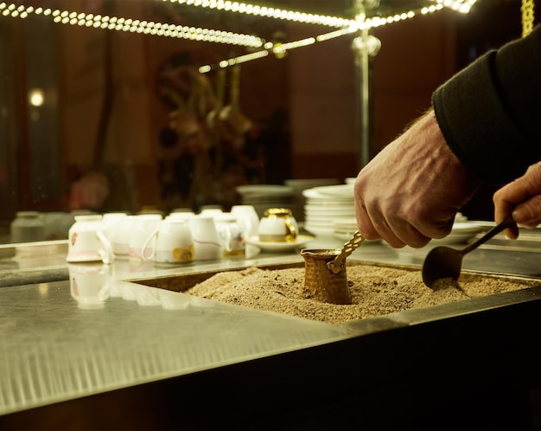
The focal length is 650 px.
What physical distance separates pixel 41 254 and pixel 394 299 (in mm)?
1256

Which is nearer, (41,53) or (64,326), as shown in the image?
(64,326)

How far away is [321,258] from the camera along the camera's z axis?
1359 mm

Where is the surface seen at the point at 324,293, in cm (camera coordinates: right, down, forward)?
(11, 16, 134)

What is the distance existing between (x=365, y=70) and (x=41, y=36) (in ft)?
4.37

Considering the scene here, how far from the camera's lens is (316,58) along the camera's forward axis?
3395mm

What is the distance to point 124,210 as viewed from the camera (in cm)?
259

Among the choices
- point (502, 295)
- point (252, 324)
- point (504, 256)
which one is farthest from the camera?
point (504, 256)

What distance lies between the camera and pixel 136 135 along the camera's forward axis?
265cm

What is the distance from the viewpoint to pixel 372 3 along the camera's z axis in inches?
107

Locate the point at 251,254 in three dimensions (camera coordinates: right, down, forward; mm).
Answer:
(-59, 122, 2068)

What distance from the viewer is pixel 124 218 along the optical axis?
6.88 feet

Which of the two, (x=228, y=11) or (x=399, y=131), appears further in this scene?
(x=399, y=131)

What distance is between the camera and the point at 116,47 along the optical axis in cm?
259

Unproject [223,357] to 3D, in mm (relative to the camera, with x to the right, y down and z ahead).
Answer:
(-56, 169, 774)

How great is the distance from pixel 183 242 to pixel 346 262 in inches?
18.4

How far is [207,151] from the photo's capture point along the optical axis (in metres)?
2.86

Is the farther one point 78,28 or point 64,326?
point 78,28

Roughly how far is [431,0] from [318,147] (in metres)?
1.10

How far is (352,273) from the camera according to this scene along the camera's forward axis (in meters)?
1.72

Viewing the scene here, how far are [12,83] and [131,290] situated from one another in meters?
1.31

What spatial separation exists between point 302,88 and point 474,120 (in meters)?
2.45

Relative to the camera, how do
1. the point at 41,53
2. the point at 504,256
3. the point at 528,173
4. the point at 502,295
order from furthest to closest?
the point at 41,53, the point at 504,256, the point at 528,173, the point at 502,295
